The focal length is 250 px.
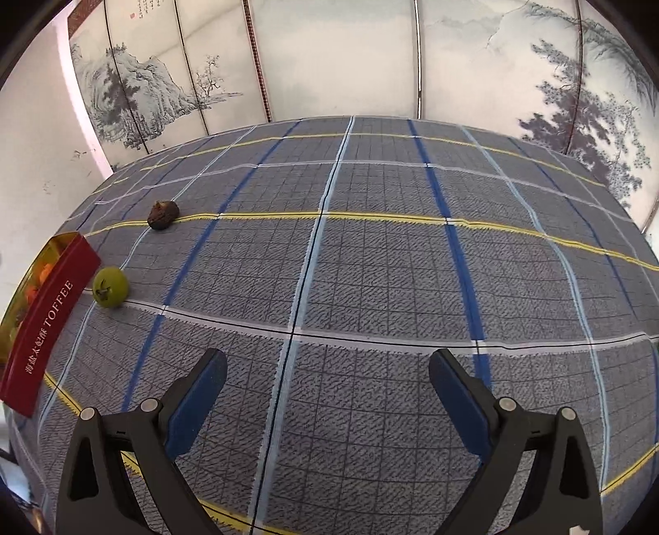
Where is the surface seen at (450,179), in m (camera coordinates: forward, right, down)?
(0.232, 0.131, -0.107)

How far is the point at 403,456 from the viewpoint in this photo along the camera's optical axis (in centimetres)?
9.1

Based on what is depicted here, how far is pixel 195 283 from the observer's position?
0.174 metres

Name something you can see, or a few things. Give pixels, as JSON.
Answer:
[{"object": "painted folding screen", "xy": [330, 54]}, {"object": "tin", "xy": [45, 317]}]

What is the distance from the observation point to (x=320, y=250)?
181mm

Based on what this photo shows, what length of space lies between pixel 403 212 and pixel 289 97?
73.8 centimetres

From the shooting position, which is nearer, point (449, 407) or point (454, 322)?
point (449, 407)

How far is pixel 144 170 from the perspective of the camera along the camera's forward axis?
0.424 metres

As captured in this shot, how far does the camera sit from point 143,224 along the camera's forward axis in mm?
251

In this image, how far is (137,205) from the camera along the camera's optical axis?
299 millimetres

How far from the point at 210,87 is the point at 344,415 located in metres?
1.193

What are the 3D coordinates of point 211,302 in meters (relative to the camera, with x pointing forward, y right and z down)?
(0.161, -0.080, 0.015)

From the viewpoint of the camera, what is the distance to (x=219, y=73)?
0.673 metres

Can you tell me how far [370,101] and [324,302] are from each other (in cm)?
75.4

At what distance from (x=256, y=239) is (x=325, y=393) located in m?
0.132

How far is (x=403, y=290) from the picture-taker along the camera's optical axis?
15.1 centimetres

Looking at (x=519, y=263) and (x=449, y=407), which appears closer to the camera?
(x=449, y=407)

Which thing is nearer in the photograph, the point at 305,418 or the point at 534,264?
the point at 305,418
